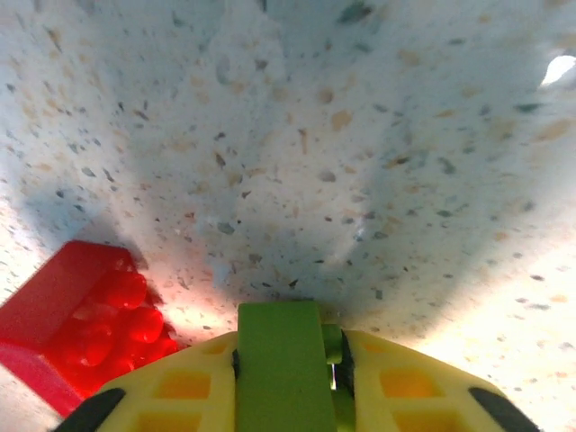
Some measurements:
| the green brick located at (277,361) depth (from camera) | 0.076 m |
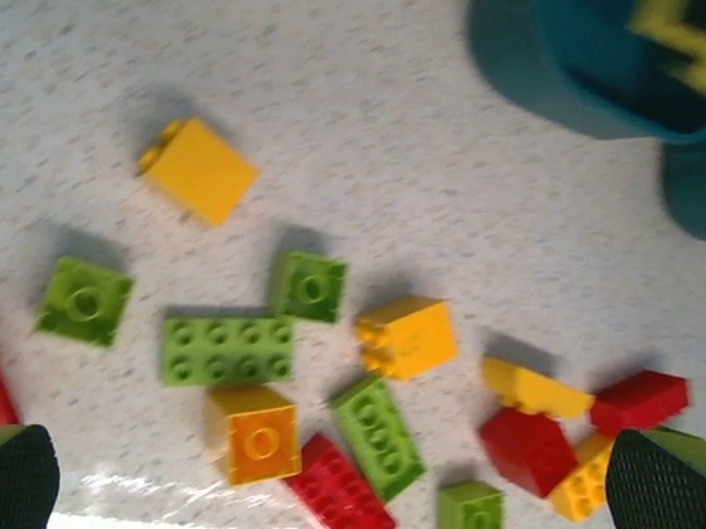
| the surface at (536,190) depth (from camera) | 0.372 m |
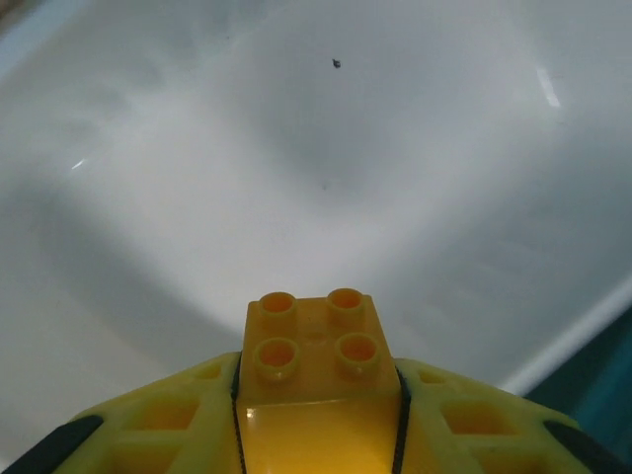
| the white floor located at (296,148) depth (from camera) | 0.158 m |
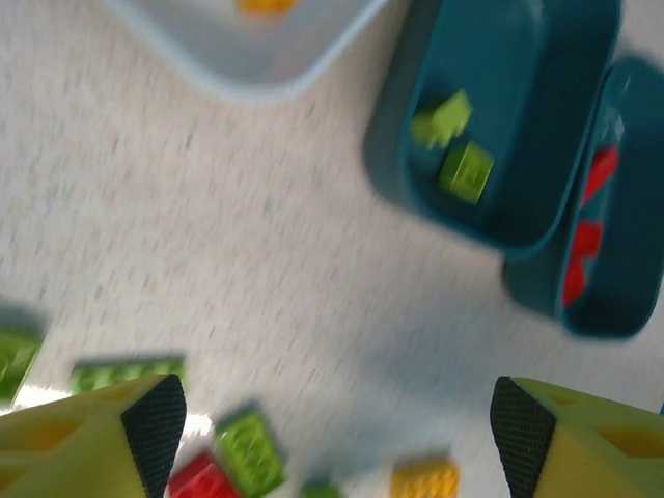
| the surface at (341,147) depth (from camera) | 0.294 m |
